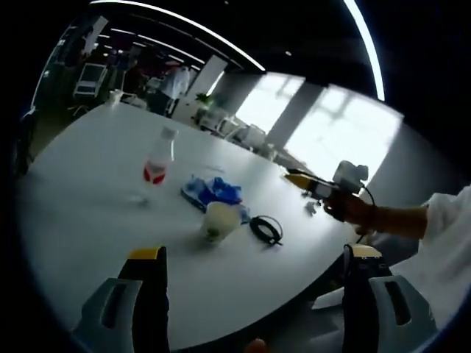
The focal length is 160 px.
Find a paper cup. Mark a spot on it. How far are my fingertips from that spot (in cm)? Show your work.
Where the fingertips would meet: pixel (247, 242), depth ≈ 12.4 cm
Paper cup: pixel (221, 220), depth ≈ 29.0 cm
Ahead = object depth - fingertip depth = 29.0 - 12.4 = 16.6 cm
Right of the fingertips ≈ -5.2 cm
Down from the fingertips ≈ 2.3 cm
Distance = √(ahead² + right² + down²) = √(16.6² + (-5.2)² + 2.3²) = 17.5 cm
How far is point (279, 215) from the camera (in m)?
0.650
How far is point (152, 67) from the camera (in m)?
2.006
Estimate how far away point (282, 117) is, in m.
3.226
